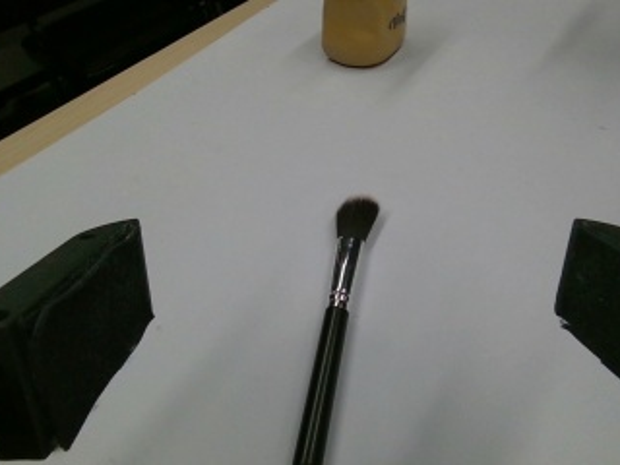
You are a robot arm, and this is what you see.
Can you tell how far the spot at (237, 219) is from the camera (inches)?
Answer:
About 11 inches.
Does the gap between the lens and the spot at (392, 136) exceed 6 inches?
Answer:
Yes.
Looking at this photo, what's the depth of the spot at (597, 297) (inches)?
Answer:
About 3 inches.
Which one is deeper in the image, the spot at (157, 18) or the spot at (8, 266)?
Answer:
The spot at (157, 18).
Say which is more distant from the camera: the spot at (76, 357) or the spot at (493, 150).
Answer:
The spot at (493, 150).
Could you tell me how far apart the spot at (237, 219) and the spot at (493, 150) really are (inches)?
Answer:
About 7 inches.
